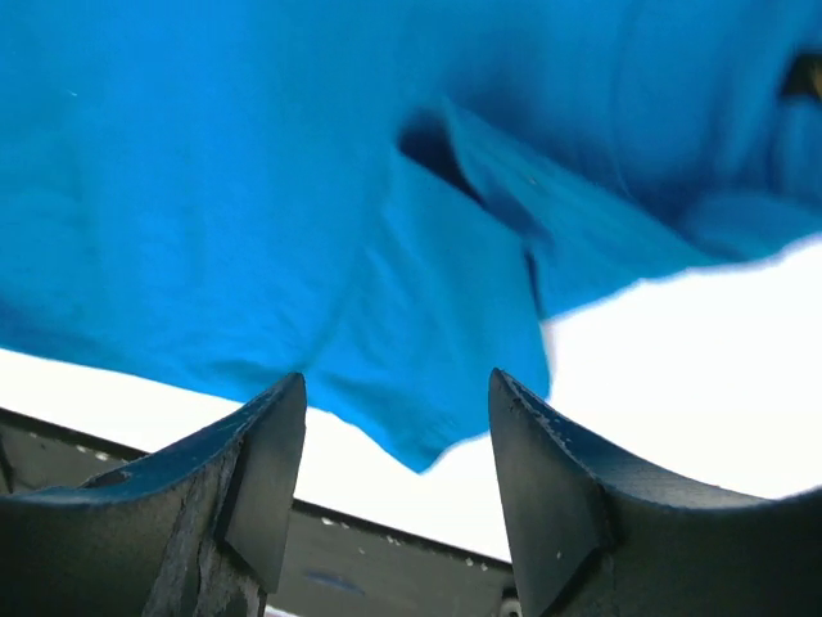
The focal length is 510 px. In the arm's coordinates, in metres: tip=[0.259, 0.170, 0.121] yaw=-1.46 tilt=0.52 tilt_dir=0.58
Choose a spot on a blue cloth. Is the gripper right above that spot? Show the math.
Blue cloth: pixel (385, 257)
Going straight down, the gripper lands at: (454, 271)
Offset right in the image ≈ -0.035 m
Offset up in the image ≈ 0.003 m
Image right, in the arm's axes = (cos(yaw), sin(yaw)) = (cos(-1.46), sin(-1.46)) = (0.111, -0.994)
Image up, in the arm's axes = (-sin(yaw), cos(yaw)) = (0.994, 0.111)
Move = offset right × image right + offset up × image up = -0.035 × (0.111, -0.994) + 0.003 × (0.994, 0.111) = (-0.001, 0.035) m
Target = tip + move = (0.259, 0.170) + (-0.001, 0.035) = (0.258, 0.205) m
Distance to move = √((-0.001)² + 0.035²) = 0.035 m
Lined up (within 0.02 m)? 0.035 ≥ 0.02, so no
